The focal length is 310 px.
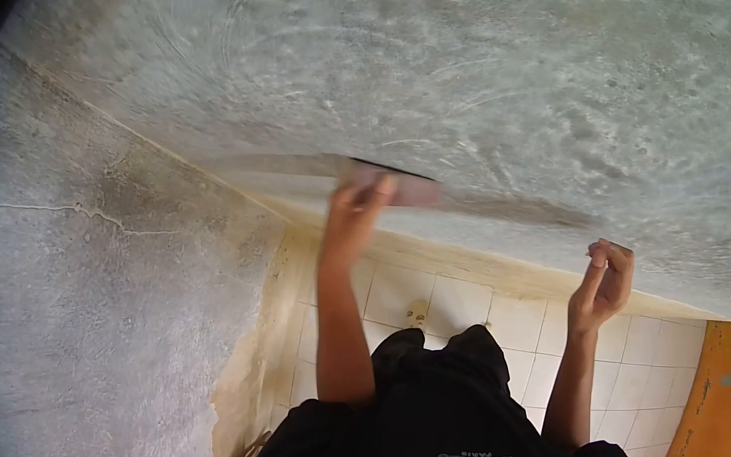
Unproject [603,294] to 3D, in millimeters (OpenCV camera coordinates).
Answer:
(265, 71, 258)

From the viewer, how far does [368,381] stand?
40.2cm

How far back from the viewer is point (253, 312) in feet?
3.734

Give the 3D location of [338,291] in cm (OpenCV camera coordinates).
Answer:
(-3.4, 7.8, 37.4)

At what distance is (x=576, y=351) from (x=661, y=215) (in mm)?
206

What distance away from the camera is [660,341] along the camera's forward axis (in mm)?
1099

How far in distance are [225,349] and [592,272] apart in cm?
111.9

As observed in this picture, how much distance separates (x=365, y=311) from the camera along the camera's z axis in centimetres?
145.8

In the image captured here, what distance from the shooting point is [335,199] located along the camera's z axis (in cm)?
36.0

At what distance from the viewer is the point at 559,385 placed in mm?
324

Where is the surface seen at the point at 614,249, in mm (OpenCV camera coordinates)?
(251, 17, 232)

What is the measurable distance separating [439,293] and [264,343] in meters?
0.881

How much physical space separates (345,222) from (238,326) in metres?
0.907

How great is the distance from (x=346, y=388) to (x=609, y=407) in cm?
175.3

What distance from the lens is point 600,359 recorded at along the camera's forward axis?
117.0cm

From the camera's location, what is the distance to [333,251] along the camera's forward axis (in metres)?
0.365

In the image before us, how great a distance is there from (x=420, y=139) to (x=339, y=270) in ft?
0.624

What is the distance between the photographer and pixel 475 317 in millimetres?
1386
